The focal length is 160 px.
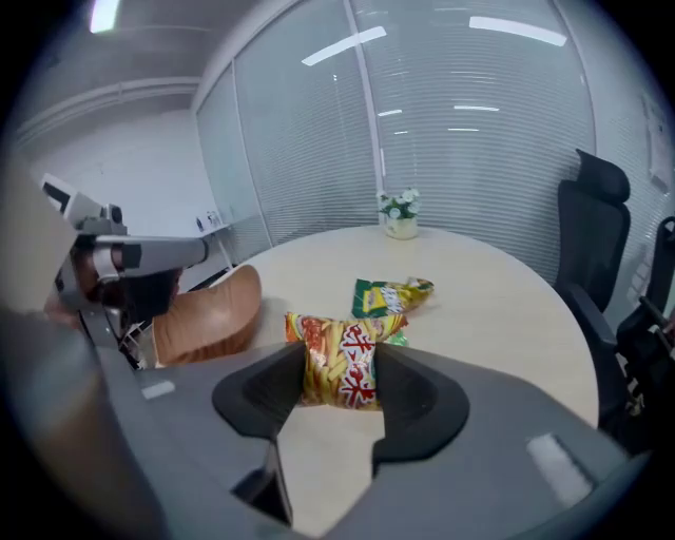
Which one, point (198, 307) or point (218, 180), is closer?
point (198, 307)

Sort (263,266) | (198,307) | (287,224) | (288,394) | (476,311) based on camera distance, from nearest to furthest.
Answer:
(288,394), (476,311), (198,307), (263,266), (287,224)

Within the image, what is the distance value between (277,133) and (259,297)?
45.76 inches

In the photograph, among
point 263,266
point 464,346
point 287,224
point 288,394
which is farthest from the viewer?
point 287,224

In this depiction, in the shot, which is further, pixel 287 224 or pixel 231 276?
pixel 287 224

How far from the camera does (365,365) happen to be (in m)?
0.08

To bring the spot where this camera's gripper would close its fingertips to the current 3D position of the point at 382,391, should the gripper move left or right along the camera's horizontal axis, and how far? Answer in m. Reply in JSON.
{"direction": "right", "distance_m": 0.031}

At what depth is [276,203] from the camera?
3.818 ft

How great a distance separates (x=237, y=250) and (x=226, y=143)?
133.9 centimetres

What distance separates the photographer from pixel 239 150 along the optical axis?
108.7cm

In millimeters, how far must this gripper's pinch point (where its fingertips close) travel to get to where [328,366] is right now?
24

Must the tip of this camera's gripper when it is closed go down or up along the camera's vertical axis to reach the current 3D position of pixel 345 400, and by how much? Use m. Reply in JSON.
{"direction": "down", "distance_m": 0.028}

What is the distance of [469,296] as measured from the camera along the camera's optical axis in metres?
0.26

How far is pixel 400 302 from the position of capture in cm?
26.2

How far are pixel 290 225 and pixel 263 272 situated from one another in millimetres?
801

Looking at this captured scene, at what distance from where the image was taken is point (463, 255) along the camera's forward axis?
394 millimetres

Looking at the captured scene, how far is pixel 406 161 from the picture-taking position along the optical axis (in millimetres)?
619

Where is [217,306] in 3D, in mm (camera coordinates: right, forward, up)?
(-279, 306, -93)

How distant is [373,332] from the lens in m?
0.10

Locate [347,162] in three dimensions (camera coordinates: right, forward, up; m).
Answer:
(0.039, 0.761, 0.546)

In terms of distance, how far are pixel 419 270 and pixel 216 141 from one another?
2.19 metres

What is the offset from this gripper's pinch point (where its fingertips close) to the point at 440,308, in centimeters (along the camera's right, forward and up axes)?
(18.8, 14.9, -2.4)

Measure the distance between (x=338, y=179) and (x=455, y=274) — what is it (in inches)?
30.35

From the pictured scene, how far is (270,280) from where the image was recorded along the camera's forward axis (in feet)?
1.43

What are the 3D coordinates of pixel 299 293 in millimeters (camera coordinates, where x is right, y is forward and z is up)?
(-96, 362, -65)

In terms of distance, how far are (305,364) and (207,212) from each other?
256.7cm

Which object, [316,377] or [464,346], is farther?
[464,346]
